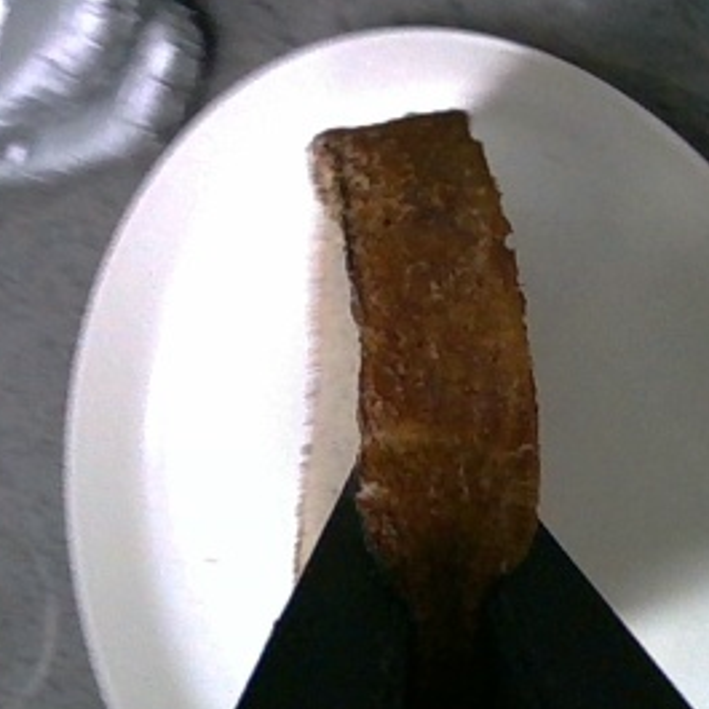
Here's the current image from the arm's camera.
Prompt: Ignore everything else; how wide is the bread at 448,461? Answer in meters.
Response: ~0.013m

Prompt: how big is the bread at 448,461 lengthwise
Answer in meters.
Response: ~0.041m

